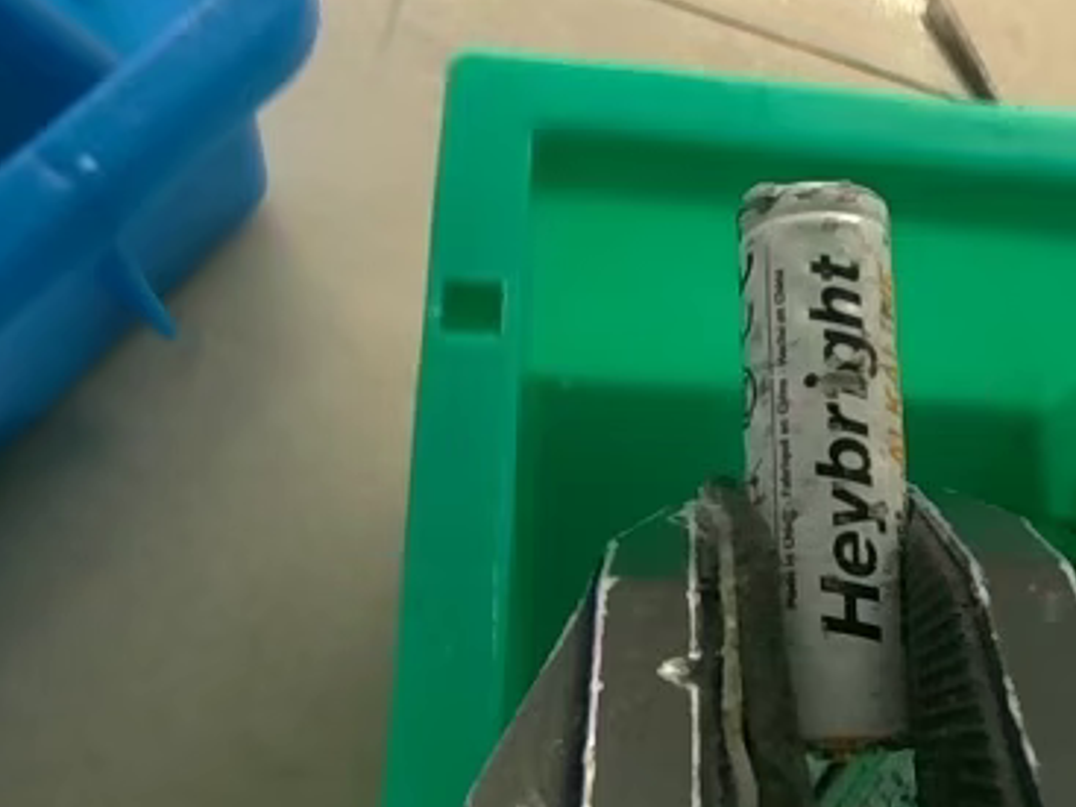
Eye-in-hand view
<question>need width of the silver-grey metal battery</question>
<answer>~1.3 centimeters</answer>
